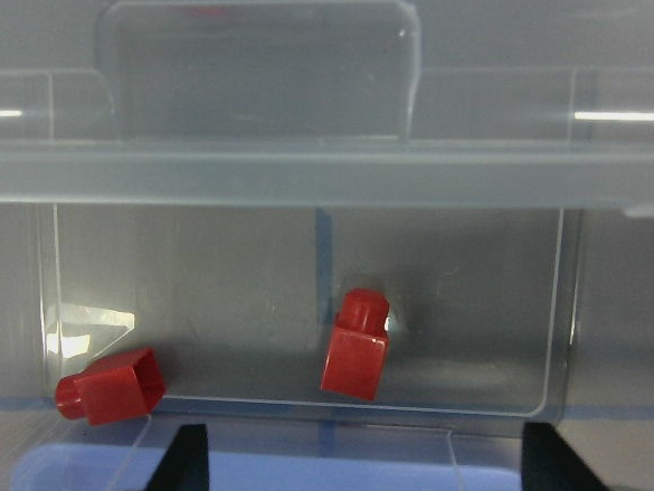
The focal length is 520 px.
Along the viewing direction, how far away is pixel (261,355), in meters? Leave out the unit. 0.326
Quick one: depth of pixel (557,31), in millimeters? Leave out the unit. 289
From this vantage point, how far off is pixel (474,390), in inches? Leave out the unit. 12.7
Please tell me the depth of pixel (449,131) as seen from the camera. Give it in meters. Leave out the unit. 0.301
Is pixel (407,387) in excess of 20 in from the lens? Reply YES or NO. NO
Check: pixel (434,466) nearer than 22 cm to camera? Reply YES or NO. NO
